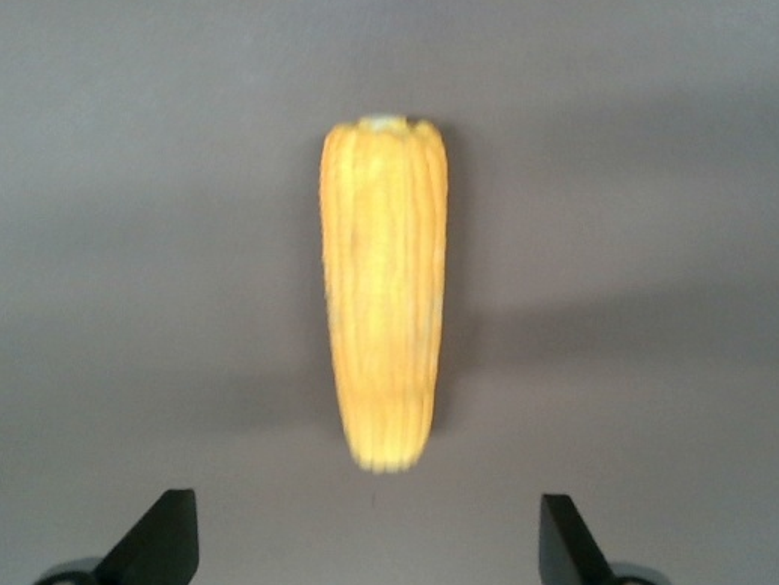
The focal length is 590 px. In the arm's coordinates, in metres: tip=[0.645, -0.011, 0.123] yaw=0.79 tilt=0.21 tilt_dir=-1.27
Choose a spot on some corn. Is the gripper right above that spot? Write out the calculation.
Corn: at (383, 309)
Spot straight below the gripper: (403, 378)
Error right in the picture: about -0.006 m
Error up in the picture: about 0.032 m
Picture right, in the arm's axes = (cos(yaw), sin(yaw)) = (cos(0.79), sin(0.79)) = (0.704, 0.710)
Picture up, in the arm's axes = (-sin(yaw), cos(yaw)) = (-0.710, 0.704)
Move = error right * picture right + error up * picture up = -0.006 * (0.704, 0.710) + 0.032 * (-0.710, 0.704) = (-0.027, 0.018) m
Goal = tip + move = (0.645, -0.011) + (-0.027, 0.018) = (0.618, 0.007) m
Distance to move = sqrt((-0.027)^2 + 0.018^2) = 0.032 m
Lined up (within 0.02 m)? 0.032 >= 0.02, so no
